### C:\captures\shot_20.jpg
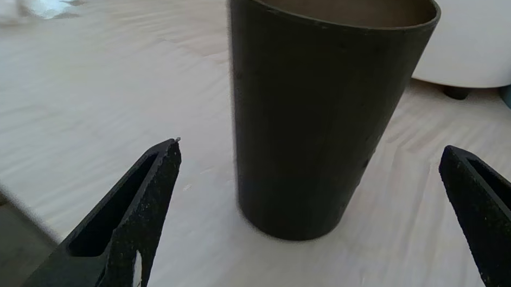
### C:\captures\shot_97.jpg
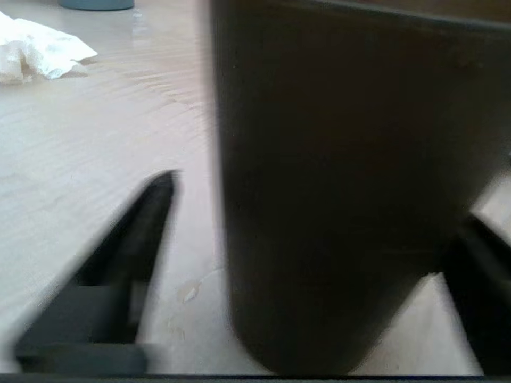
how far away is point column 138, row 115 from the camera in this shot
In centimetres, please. Depth: 28.3 centimetres.
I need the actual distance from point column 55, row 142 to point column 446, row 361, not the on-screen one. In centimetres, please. I'd say 26.3 centimetres.
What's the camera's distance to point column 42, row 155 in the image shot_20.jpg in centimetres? Maybe 23.0 centimetres.
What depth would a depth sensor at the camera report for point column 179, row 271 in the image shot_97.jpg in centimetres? Around 17.5 centimetres.
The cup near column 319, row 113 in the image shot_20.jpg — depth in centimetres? Estimated at 13.1 centimetres.
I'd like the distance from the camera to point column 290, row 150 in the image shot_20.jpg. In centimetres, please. It's roughly 14.8 centimetres from the lens.
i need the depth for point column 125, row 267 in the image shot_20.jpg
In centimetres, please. It's 8.1 centimetres away.
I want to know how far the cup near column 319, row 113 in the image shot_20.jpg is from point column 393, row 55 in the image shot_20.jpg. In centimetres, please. About 3.2 centimetres apart.
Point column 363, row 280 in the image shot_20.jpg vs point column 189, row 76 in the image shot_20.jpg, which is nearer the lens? It looks like point column 363, row 280 in the image shot_20.jpg is nearer.
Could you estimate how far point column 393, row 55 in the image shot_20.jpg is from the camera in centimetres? Approximately 11.8 centimetres.
